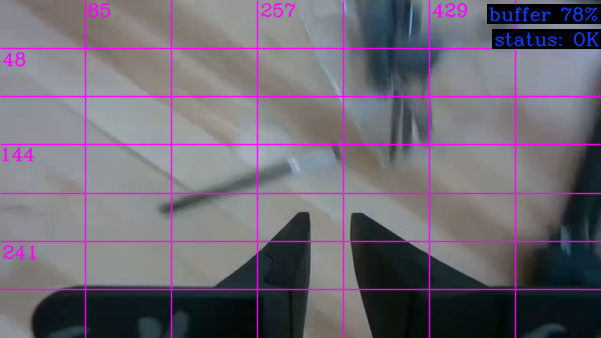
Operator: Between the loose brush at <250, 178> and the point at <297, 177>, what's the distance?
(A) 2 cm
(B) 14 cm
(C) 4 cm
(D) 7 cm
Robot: C
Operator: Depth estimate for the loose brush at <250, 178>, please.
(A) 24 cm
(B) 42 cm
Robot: A
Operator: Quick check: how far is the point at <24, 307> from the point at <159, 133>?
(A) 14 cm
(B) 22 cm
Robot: A
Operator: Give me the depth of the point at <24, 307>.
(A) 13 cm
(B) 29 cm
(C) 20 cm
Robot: C
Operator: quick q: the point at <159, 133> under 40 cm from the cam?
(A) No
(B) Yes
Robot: B
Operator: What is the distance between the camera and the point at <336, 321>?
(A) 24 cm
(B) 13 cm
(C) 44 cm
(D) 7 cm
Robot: A
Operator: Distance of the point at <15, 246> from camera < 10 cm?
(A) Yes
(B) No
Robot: B
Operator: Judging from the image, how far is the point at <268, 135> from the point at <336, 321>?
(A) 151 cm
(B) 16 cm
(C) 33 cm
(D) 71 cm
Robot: B
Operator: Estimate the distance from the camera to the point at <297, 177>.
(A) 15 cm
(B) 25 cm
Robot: B
